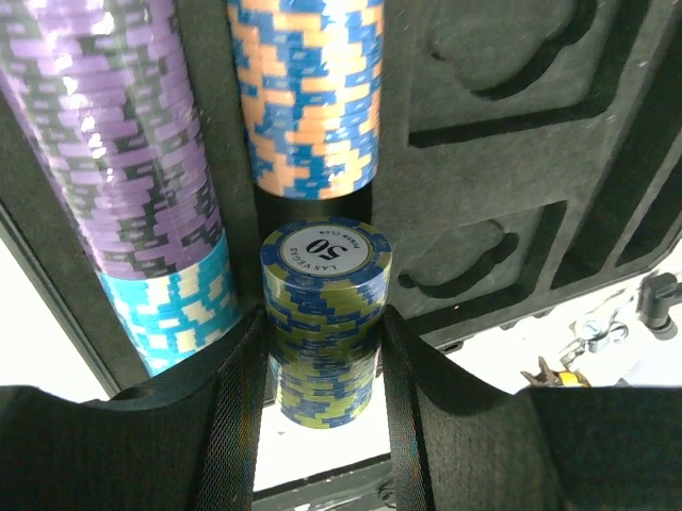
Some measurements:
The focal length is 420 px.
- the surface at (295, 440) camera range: 35 centimetres.
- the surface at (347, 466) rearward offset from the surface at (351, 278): 32 centimetres.
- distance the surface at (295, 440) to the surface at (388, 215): 26 centimetres.
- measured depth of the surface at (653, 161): 21 centimetres.
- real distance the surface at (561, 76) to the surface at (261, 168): 12 centimetres.
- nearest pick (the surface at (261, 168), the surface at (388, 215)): The surface at (261, 168).
